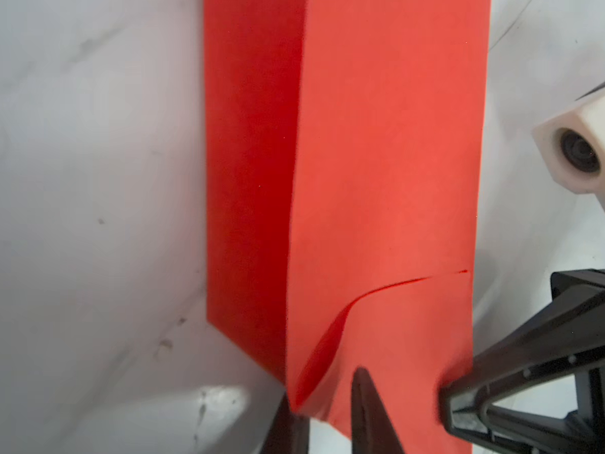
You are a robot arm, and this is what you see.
Do I correct left or right to get aligned with the red paper at x=382, y=189?
Answer:
Right
4 cm forward along the gripper axis — would that still leave it short of the red paper at x=382, y=189? Return a boolean.
Answer:
False
